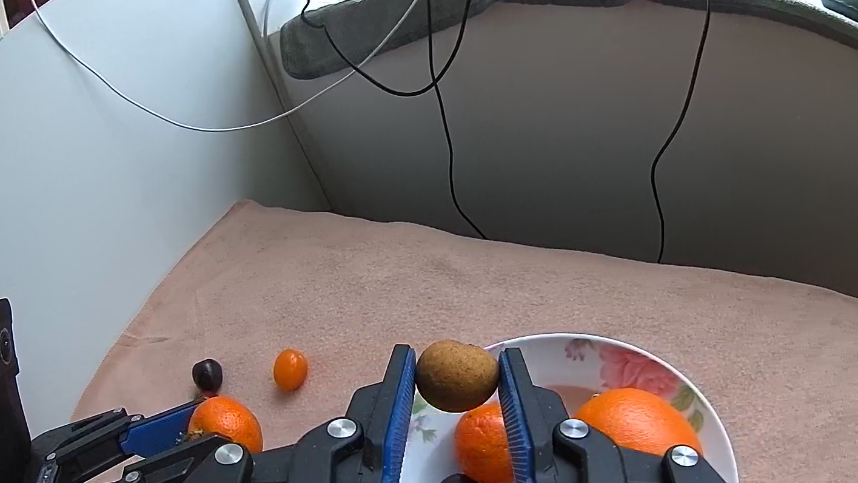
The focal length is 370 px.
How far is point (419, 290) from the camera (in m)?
0.276
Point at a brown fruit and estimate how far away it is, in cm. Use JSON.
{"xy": [458, 376], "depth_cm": 11.1}
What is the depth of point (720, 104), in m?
0.246
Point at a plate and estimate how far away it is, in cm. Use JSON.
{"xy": [717, 426], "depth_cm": 13.1}
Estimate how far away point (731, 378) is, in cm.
17.0
